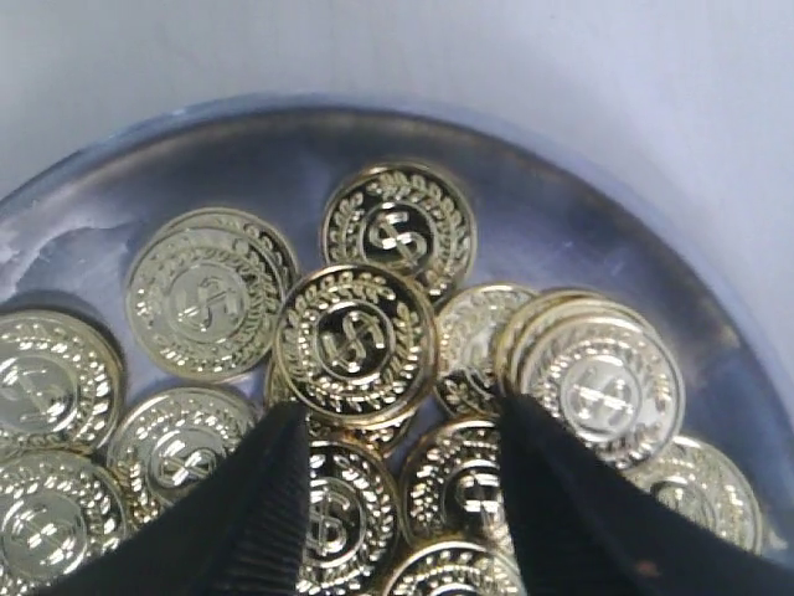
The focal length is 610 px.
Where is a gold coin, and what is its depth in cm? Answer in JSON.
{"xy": [354, 350], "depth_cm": 12.8}
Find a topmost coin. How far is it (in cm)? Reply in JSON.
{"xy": [398, 217], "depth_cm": 13.1}
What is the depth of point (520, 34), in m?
0.144
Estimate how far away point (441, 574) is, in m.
0.125
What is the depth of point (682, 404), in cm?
12.9
